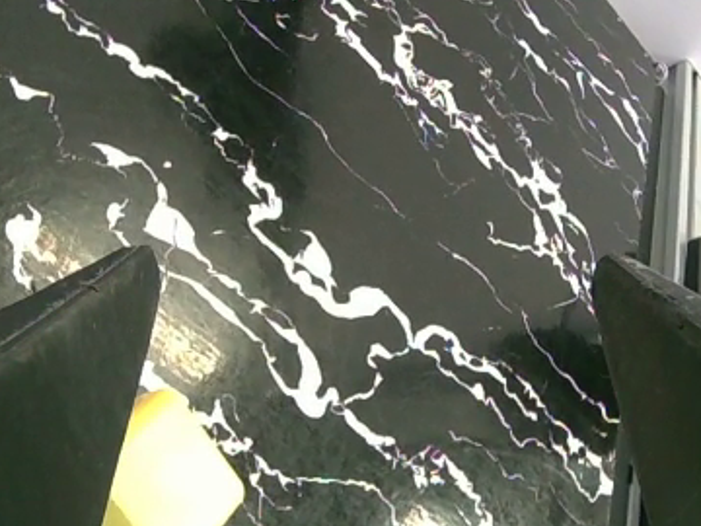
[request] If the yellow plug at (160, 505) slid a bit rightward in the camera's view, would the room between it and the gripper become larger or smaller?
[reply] smaller
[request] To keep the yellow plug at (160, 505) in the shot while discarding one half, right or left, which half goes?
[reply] right
